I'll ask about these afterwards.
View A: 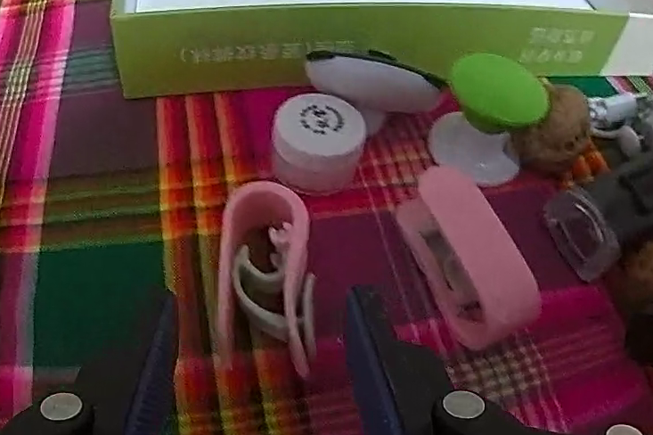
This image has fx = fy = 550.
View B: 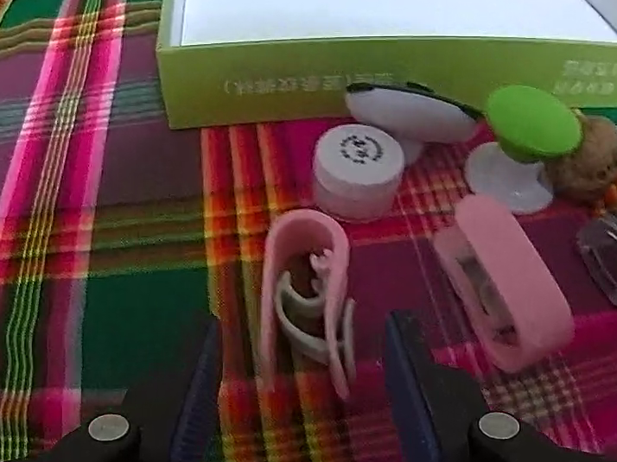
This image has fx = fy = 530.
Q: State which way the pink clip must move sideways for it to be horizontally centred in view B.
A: left
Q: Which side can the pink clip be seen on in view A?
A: right
